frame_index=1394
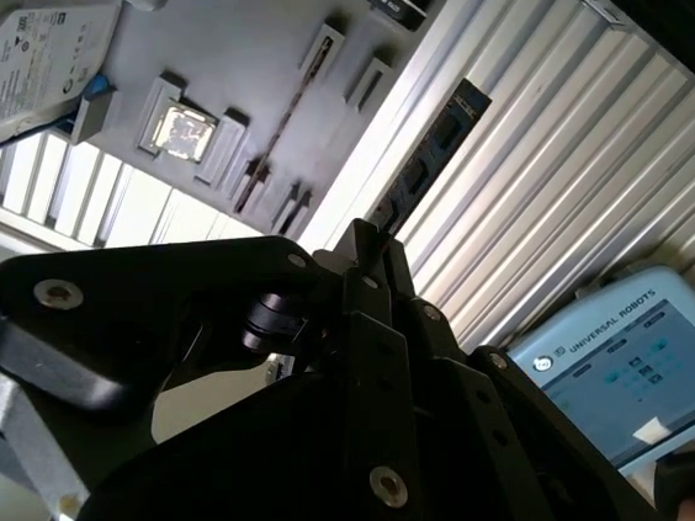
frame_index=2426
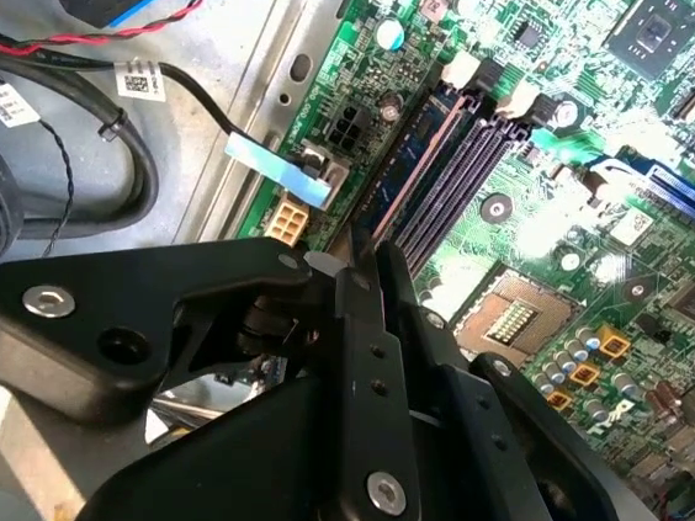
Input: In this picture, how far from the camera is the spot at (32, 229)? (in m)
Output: About 0.178 m.
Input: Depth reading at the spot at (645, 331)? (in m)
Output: The spot at (645, 331) sits about 0.208 m away.
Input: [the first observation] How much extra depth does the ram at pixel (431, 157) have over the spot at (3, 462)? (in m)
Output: Close to 0.063 m.
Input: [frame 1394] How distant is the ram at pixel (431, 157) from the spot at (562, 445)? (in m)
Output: Somewhere around 0.082 m.
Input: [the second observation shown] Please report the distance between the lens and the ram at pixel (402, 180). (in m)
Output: It's about 0.144 m away.
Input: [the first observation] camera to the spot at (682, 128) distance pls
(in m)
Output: The spot at (682, 128) sits about 0.350 m away.
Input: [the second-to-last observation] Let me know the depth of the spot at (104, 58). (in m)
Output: Roughly 0.320 m.
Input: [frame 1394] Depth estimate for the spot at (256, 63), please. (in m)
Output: Approximately 0.323 m.
